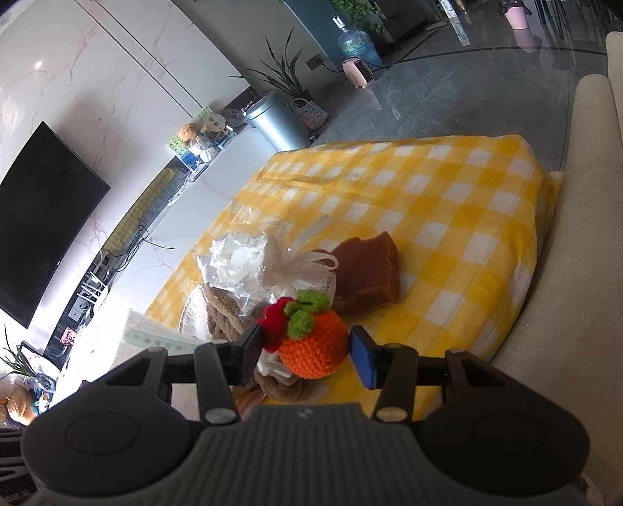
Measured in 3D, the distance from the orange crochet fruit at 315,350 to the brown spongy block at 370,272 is 14.2 cm.
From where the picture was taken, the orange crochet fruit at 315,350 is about 11.9 cm away.
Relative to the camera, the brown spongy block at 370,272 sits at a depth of 24.8 cm.
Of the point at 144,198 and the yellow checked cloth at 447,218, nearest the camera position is the yellow checked cloth at 447,218.
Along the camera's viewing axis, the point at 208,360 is 8.3 cm out.
